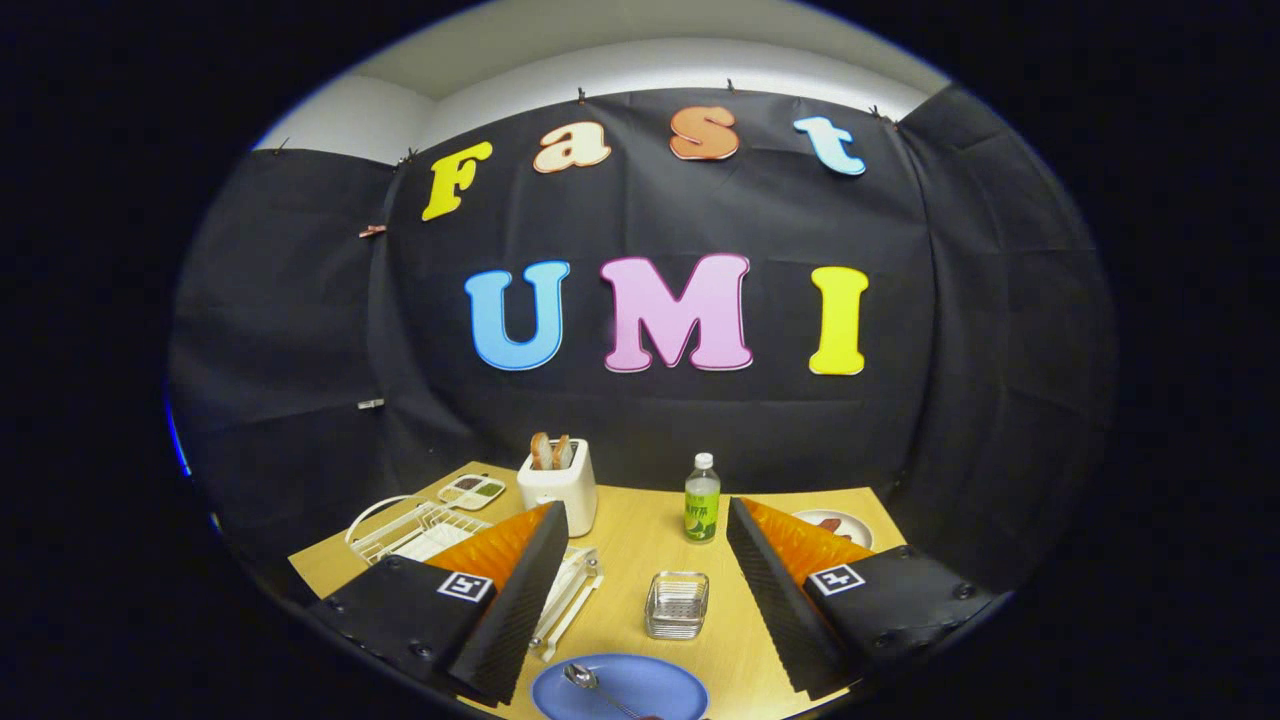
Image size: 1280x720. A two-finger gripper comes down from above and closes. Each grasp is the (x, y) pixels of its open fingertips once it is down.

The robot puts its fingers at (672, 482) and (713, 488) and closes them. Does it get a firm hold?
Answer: No

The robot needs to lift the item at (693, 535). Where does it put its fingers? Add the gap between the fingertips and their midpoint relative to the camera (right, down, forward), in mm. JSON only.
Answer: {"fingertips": [[684, 476], [725, 468]], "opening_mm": 72, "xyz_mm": [91, 181, 497]}

